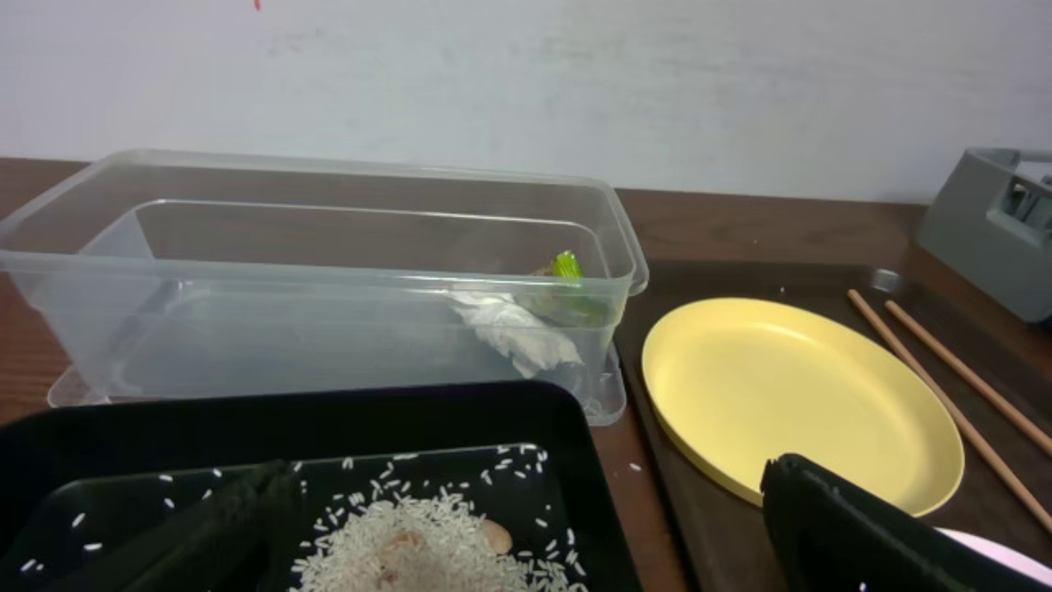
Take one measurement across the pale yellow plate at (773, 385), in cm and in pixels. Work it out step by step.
True size: about 17.6 cm
Opposite edges: (650, 394), (948, 416)
Size in pixels = sqrt((948 - 650)^2 + (416 - 394)^2) = 299 px
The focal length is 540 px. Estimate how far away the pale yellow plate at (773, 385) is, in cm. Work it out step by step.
Distance = focal length * true size / size in pixels = 540 * 17.6 / 299 = 31.8 cm
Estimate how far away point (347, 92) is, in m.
0.525
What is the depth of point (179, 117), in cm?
52.5
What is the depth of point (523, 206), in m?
0.365
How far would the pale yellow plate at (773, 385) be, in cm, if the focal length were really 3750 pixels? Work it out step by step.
Distance = focal length * true size / size in pixels = 3750 * 17.6 / 299 = 220.7 cm
